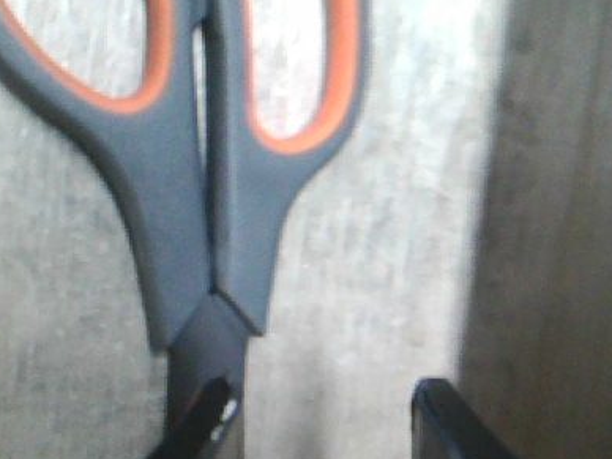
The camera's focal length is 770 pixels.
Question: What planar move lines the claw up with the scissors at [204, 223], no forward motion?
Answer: left 28 mm, up 17 mm

